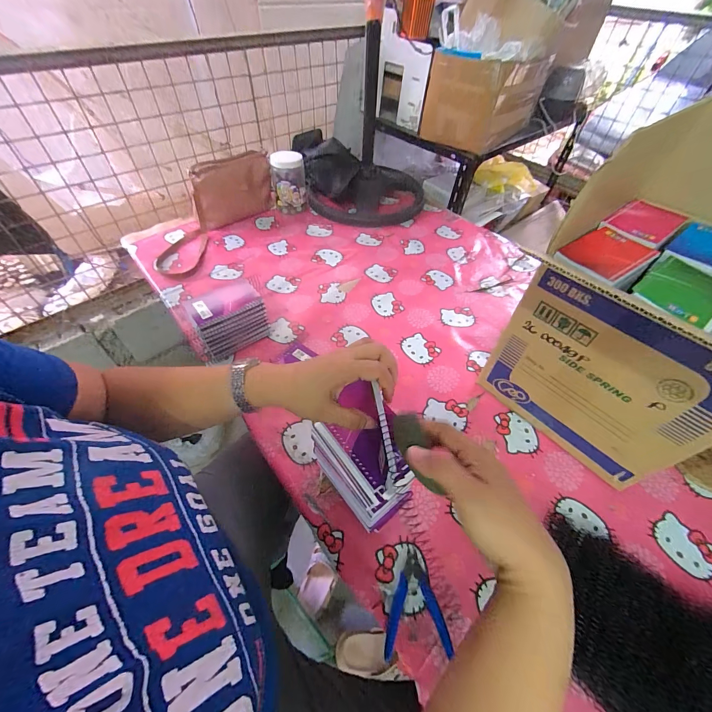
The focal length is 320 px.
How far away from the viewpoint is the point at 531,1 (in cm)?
82.5

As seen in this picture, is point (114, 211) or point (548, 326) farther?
point (114, 211)

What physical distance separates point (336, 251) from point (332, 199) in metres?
0.260

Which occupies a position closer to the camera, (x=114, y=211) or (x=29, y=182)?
(x=29, y=182)

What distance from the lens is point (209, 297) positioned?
2.106ft

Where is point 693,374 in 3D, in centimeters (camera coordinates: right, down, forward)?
(38.4, 2.1, 36.8)

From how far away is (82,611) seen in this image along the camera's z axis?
0.173 m

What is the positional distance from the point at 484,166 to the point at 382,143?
0.448m

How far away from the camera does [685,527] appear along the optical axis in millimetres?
491

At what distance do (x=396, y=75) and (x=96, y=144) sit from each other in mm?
894

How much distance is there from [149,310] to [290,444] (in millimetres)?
813

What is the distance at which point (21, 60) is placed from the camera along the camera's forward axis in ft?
2.123

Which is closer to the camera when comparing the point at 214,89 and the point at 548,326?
the point at 548,326

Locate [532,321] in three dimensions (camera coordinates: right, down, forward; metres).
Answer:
(0.266, -0.052, 0.491)

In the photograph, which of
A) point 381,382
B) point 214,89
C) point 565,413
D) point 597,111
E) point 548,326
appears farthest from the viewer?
point 597,111

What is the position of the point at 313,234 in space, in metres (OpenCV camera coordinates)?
(-0.129, -0.367, 0.983)

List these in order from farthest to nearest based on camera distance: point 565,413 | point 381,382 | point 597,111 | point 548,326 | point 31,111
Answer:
point 597,111
point 31,111
point 565,413
point 548,326
point 381,382

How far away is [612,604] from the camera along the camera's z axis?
0.399 m

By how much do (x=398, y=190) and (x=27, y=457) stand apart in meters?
1.209

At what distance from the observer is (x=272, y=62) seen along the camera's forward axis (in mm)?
948

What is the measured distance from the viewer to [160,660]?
176 mm

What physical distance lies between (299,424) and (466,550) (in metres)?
0.325

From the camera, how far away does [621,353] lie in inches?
16.35
